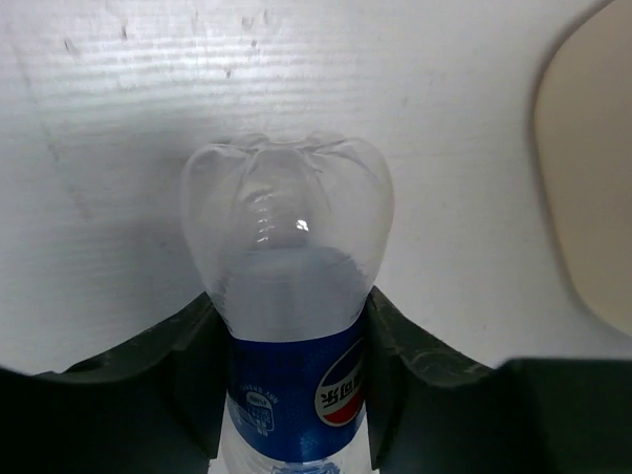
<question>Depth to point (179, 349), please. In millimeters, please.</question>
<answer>Roughly 84 mm</answer>
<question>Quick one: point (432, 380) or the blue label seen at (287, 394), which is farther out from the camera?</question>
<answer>The blue label seen at (287, 394)</answer>
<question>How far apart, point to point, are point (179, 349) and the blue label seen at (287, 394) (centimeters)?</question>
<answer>Roughly 4.0 cm</answer>
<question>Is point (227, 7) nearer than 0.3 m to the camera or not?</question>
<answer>Yes</answer>
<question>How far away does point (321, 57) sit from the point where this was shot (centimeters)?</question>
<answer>Roughly 16.0 cm</answer>
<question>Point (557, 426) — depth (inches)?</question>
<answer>Roughly 1.3 in</answer>
